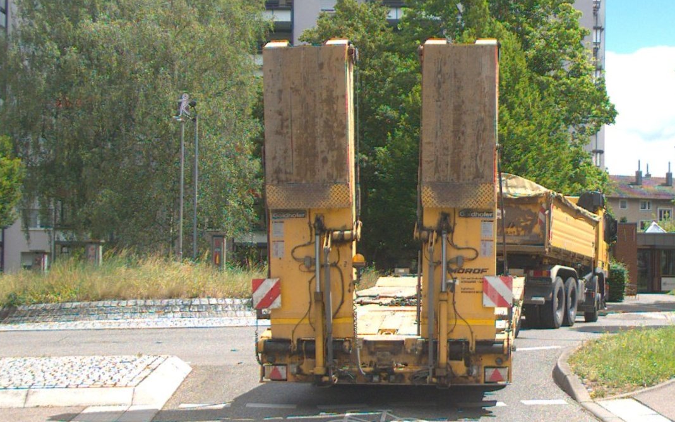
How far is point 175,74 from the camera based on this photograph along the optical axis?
4812 centimetres

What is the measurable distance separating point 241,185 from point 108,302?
35.0m

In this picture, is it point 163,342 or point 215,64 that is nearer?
point 163,342

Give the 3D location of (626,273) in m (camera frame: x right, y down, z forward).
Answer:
(13.67, 2.83, 47.24)

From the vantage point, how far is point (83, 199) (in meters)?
49.2

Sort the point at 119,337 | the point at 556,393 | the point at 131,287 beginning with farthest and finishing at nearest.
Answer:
the point at 131,287 > the point at 119,337 > the point at 556,393

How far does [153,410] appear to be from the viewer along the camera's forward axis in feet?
32.7

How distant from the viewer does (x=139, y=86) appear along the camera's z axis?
153 feet

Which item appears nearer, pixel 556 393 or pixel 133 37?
pixel 556 393

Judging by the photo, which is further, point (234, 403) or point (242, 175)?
point (242, 175)

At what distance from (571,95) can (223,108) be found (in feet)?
53.1

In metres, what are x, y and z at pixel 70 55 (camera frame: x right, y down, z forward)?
(-12.82, -7.15, 51.29)

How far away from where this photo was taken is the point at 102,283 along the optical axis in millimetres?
23021

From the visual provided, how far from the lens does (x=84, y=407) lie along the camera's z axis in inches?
402

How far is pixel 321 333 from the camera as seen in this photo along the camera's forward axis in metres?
9.78

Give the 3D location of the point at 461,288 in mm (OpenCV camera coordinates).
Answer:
(1172, 699, 9624)

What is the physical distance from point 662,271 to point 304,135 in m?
50.0

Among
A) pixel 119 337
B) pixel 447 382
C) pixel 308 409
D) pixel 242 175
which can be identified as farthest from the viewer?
pixel 242 175

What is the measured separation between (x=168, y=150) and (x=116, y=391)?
36296mm

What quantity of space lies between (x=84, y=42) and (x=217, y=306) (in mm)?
29826

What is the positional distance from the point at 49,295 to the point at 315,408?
47.0 ft

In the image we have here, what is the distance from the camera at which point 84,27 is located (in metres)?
47.0

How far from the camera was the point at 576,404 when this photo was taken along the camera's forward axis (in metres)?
10.4
